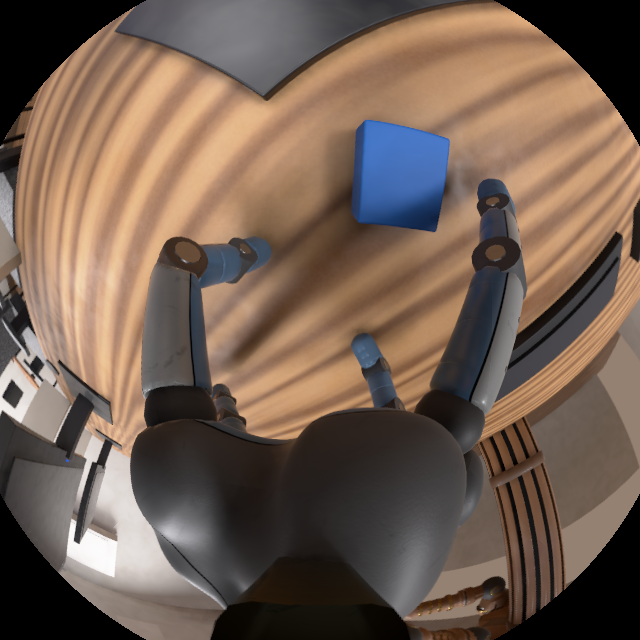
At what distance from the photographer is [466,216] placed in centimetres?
12.9

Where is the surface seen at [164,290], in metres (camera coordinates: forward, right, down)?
(0.061, -0.052, -0.010)

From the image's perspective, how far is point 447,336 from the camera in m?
0.21

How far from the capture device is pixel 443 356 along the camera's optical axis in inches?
2.38

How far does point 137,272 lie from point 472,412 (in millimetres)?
251

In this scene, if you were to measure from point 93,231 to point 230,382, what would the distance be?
0.791ft

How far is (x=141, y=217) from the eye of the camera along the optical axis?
4.89 inches

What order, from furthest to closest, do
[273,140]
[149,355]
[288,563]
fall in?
[273,140] > [149,355] > [288,563]

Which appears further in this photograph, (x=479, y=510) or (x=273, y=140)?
(x=479, y=510)

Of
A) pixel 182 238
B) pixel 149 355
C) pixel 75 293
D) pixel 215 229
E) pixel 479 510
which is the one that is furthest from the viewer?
pixel 479 510

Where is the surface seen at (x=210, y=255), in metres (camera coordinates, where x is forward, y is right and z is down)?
(0.087, -0.049, -0.029)

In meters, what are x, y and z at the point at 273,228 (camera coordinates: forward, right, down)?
(0.141, -0.032, -0.064)

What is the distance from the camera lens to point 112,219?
11.9 centimetres

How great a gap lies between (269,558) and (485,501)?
737.9 centimetres

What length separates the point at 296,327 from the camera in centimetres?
19.7

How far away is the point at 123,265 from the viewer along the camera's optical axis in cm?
14.9

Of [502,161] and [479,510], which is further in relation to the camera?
[479,510]

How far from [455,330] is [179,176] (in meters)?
0.18

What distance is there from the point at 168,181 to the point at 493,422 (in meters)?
0.75

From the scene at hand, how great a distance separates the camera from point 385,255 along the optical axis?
15.4cm

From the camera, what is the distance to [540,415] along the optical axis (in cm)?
301.4

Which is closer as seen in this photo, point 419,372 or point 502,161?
point 502,161

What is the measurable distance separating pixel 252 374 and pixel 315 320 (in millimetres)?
109
